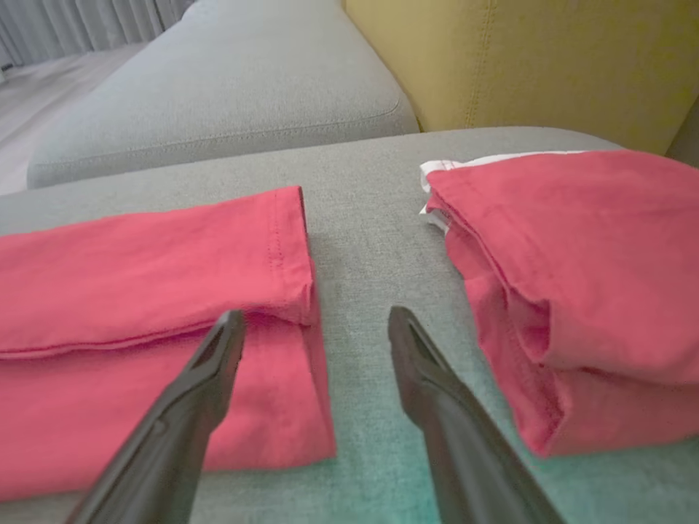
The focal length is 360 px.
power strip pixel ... power strip not found
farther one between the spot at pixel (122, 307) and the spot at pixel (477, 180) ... the spot at pixel (477, 180)
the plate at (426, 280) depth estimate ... not in this picture
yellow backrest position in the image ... (573, 51)
